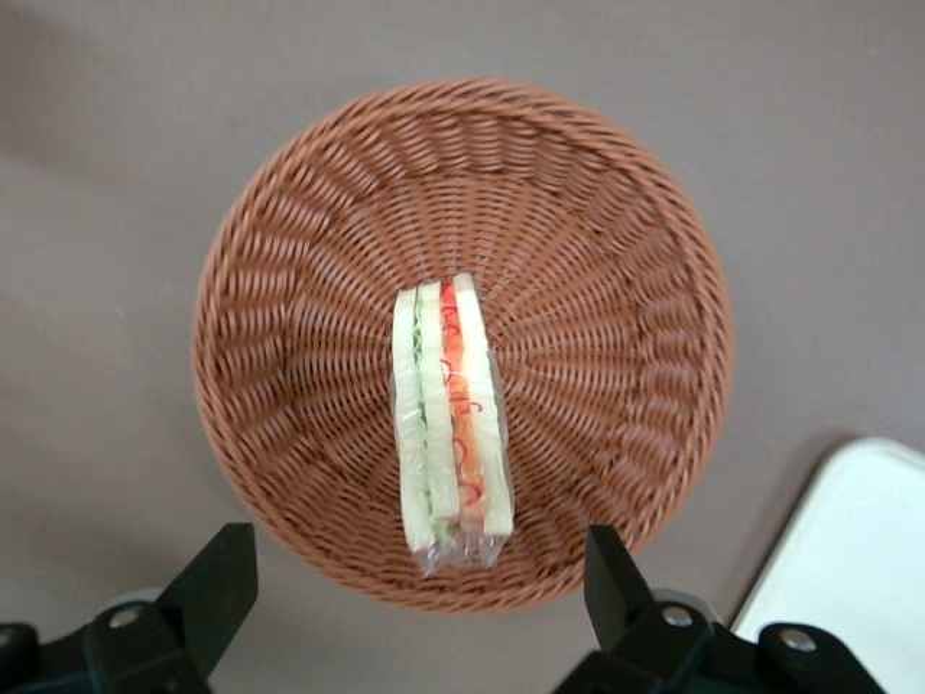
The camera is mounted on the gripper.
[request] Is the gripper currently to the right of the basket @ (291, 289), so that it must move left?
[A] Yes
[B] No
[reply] A
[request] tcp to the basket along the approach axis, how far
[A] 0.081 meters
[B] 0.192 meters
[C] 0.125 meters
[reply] B
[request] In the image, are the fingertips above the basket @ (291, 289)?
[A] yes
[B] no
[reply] B
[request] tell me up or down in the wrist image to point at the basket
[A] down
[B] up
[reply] B
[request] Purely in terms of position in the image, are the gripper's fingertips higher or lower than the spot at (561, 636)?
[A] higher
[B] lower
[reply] A
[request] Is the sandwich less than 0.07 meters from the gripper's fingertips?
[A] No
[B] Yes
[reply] A
